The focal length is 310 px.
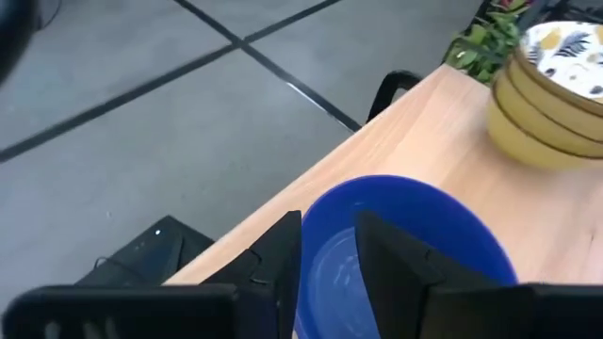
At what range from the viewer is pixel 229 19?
86.84 inches

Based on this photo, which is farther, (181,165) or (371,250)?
(181,165)

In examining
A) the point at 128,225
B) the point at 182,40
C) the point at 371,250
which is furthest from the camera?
the point at 182,40

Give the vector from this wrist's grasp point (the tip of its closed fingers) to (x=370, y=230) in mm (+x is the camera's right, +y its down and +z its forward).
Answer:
(9, -2, -20)

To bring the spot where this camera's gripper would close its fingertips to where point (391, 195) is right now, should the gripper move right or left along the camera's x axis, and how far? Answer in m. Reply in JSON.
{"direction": "right", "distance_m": 0.046}

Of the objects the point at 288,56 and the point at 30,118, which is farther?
the point at 288,56

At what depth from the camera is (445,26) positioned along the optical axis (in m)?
2.45

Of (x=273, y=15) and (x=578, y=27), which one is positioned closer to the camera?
(x=578, y=27)

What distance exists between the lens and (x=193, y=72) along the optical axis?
1.85 metres

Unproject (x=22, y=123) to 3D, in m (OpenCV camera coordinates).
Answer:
(-1.405, -0.245, 1.506)

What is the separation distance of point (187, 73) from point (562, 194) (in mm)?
1931

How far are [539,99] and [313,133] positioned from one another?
4.711 feet

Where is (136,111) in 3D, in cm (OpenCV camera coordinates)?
(-90.1, -33.0, 162.9)

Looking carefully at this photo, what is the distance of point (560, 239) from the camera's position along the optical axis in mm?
246

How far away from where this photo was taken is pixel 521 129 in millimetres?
255

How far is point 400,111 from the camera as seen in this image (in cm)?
31.8

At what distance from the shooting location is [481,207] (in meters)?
0.26

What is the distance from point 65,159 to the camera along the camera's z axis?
141.8cm

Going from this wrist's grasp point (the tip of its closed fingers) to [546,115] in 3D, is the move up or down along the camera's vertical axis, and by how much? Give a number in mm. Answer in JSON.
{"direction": "up", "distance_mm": 64}

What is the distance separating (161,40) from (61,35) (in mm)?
618

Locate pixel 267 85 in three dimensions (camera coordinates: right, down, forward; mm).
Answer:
(-222, -533, 1854)

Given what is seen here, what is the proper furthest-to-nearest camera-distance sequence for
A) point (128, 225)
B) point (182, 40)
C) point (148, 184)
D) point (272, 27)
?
point (272, 27), point (182, 40), point (148, 184), point (128, 225)

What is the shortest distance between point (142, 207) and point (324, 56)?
147.0 centimetres

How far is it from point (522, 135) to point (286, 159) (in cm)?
131.1

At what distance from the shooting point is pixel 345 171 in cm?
26.8

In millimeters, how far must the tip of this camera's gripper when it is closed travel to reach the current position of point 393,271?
38

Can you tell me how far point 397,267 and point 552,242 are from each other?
0.25 metres
